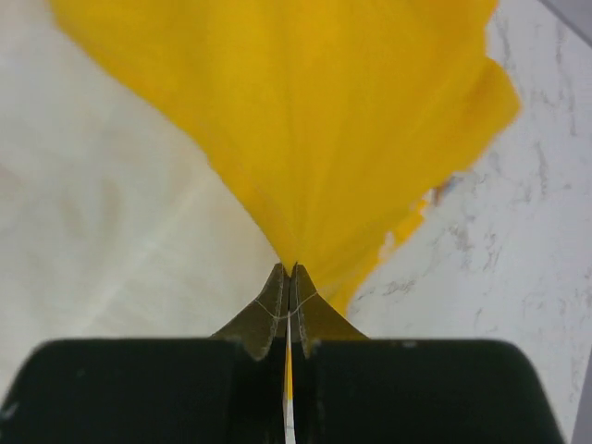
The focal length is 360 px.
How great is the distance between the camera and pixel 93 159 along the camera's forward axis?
0.874 ft

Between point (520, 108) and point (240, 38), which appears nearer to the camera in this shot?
point (240, 38)

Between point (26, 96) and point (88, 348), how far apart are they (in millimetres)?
298

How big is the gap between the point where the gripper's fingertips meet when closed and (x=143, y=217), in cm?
17.2

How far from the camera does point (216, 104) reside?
29.4cm

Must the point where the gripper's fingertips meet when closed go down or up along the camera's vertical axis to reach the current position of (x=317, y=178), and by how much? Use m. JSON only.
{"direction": "up", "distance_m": 0.059}

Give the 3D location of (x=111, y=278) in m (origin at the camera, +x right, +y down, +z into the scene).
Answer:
(-0.135, 0.042, 0.266)

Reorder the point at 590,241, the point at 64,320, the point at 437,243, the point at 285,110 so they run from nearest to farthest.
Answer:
the point at 64,320, the point at 285,110, the point at 437,243, the point at 590,241

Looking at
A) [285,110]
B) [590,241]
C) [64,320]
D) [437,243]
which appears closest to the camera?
[64,320]

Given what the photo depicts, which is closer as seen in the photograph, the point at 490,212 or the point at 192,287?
the point at 192,287

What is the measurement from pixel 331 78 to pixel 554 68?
0.335m

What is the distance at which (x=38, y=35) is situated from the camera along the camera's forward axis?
0.259 m

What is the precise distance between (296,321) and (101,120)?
253 mm

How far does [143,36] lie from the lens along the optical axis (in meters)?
0.274

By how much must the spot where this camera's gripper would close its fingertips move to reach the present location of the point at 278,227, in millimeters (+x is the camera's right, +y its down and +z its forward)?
(-11, -17, 165)

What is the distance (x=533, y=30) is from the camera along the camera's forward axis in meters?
0.447

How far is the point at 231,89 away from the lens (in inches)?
11.57

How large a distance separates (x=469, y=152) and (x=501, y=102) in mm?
81

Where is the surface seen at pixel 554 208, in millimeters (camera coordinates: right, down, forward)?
(326, -18, 448)

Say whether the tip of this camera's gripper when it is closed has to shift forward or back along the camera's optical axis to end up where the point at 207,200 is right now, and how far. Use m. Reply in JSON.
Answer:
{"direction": "forward", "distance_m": 0.145}

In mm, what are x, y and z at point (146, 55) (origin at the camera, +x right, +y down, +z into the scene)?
(-114, -130, 278)

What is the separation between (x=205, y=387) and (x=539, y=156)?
524 mm

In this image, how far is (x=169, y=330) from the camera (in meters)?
0.279

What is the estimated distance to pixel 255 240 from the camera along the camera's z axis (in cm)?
30.7

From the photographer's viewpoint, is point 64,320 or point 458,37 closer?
point 64,320

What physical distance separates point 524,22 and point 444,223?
11.11 inches

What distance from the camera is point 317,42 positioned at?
31.7 cm
